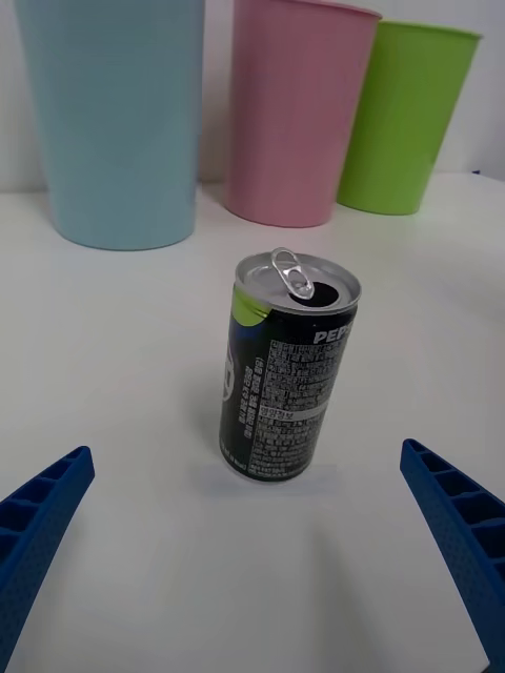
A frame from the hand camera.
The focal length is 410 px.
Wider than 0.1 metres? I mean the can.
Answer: No.
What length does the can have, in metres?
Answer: 0.113
